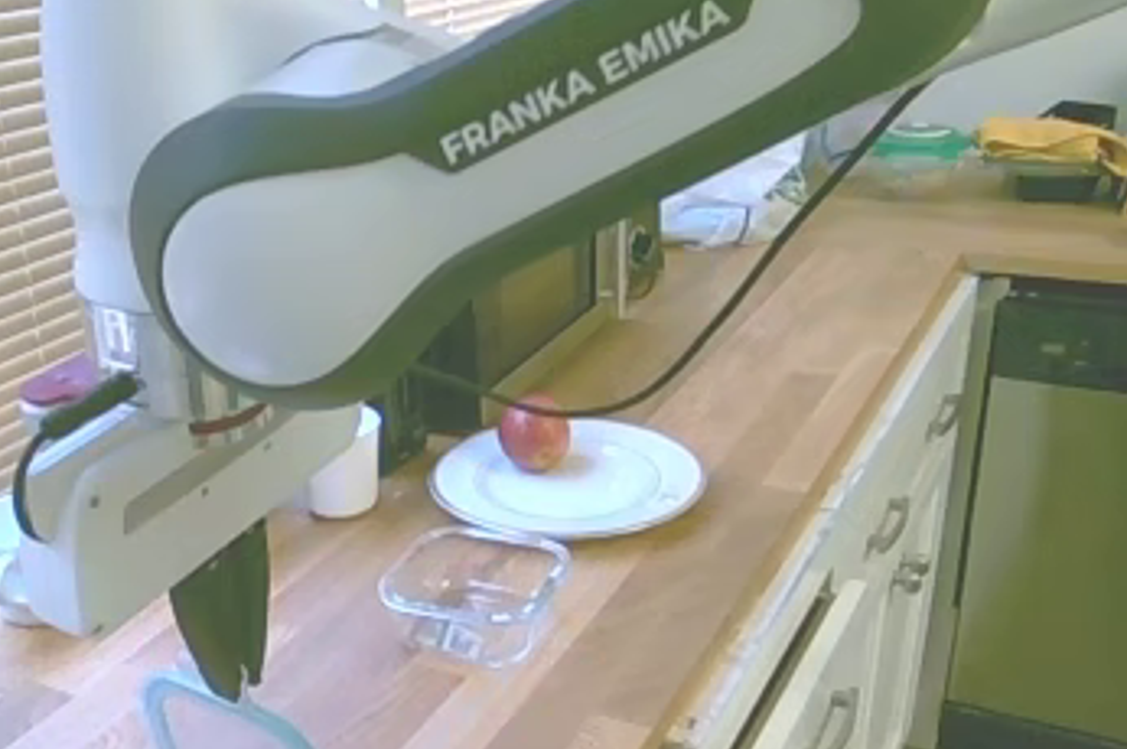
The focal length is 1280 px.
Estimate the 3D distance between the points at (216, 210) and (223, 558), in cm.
25.2
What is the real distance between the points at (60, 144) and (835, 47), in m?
0.282
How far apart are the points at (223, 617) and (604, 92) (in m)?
0.344
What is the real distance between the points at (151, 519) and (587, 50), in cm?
27.9
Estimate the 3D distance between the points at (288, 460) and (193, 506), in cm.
6.6
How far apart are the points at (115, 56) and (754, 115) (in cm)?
22.7
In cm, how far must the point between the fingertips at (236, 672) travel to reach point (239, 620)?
4.3
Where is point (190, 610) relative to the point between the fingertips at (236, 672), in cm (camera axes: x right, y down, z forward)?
-1.7, -3.4, -3.6
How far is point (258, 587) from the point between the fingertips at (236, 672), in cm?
5.3
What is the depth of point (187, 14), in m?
0.442
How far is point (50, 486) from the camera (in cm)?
49.7
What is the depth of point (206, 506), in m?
0.562
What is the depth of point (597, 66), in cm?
33.5
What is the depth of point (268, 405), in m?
0.411
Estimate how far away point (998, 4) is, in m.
0.333
